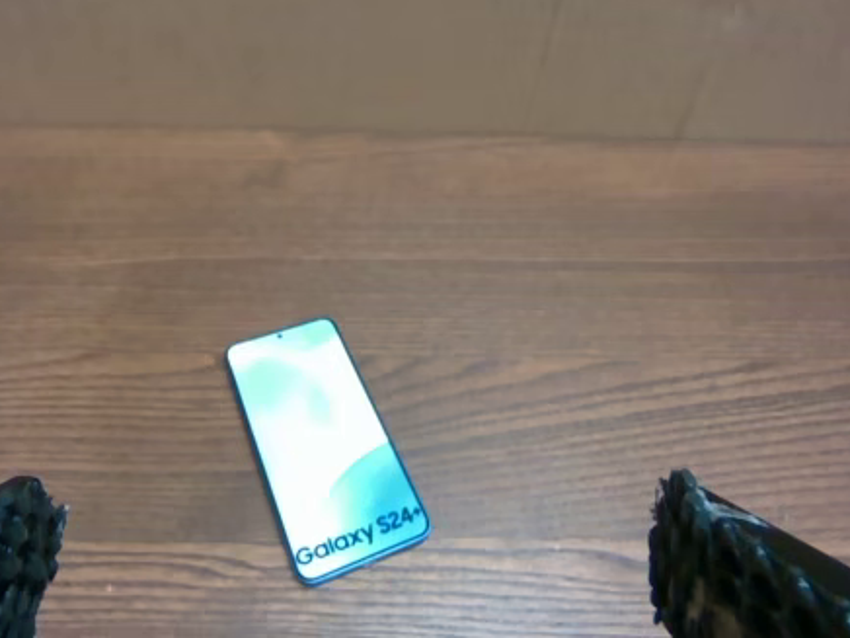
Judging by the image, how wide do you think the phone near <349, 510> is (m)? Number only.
0.074

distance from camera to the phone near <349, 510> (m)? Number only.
0.339

